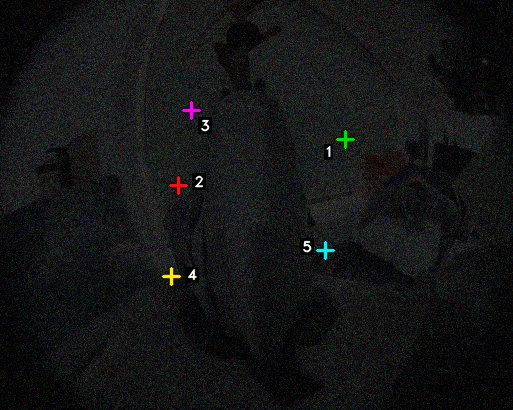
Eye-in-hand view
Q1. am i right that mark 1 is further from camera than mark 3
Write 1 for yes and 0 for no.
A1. 1

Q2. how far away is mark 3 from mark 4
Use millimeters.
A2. 818 millimeters

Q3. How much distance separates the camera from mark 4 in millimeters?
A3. 479 millimeters

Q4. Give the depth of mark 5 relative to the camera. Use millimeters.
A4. 838 millimeters

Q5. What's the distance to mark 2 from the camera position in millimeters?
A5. 553 millimeters

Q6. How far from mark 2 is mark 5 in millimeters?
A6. 1077 millimeters

